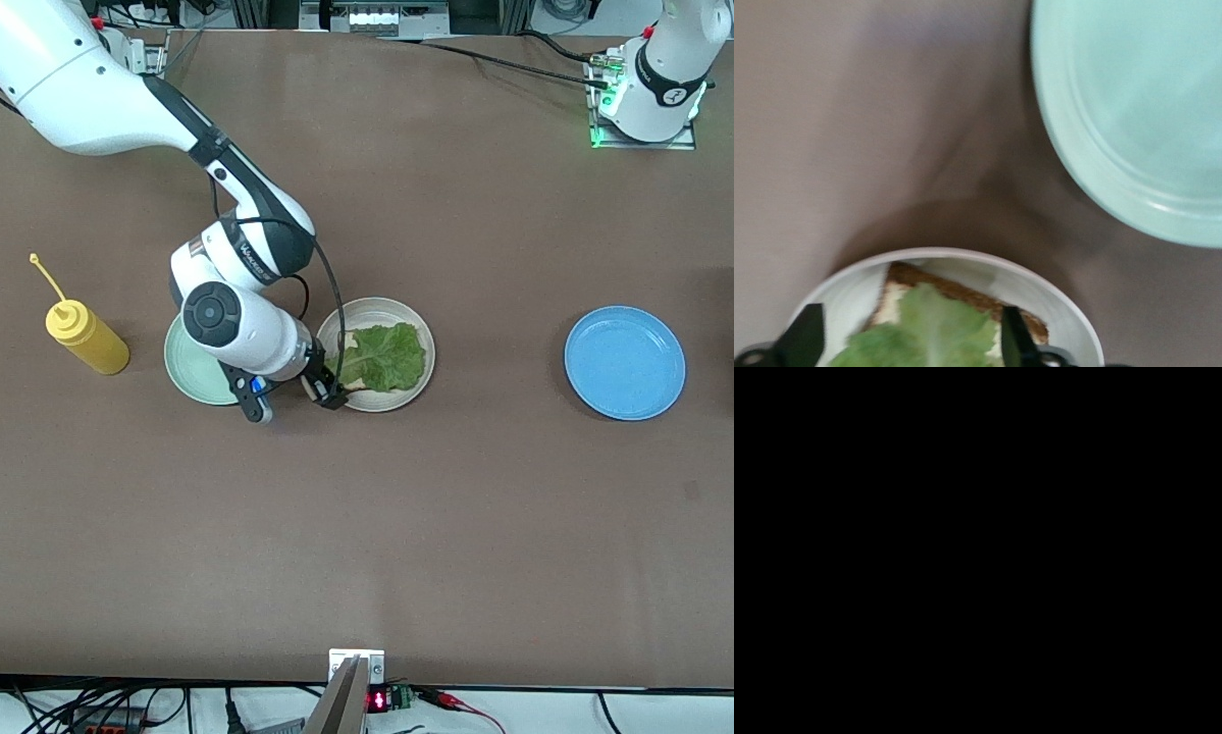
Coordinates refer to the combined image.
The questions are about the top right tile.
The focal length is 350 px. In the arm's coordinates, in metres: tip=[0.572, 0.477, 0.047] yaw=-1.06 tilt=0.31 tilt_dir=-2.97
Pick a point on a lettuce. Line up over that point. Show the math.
Lettuce: at (928, 351)
Where the gripper would land: (926, 265)
Offset right in the picture ≈ 0.004 m
Offset up in the picture ≈ -0.033 m
Picture right, in the arm's axes = (cos(yaw), sin(yaw)) = (cos(-1.06), sin(-1.06)) = (0.489, -0.872)
Picture up, in the arm's axes = (-sin(yaw), cos(yaw)) = (0.872, 0.489)
Move = offset right × picture right + offset up × picture up = 0.004 × (0.489, -0.872) + (-0.033) × (0.872, 0.489) = (-0.027, -0.020) m
New position = tip + move = (0.572, 0.477) + (-0.027, -0.020) = (0.545, 0.457) m
Distance to move = √((-0.027)² + (-0.020)²) = 0.034 m
Lined up before moving (within 0.02 m)? 0.034 ≥ 0.02, so no
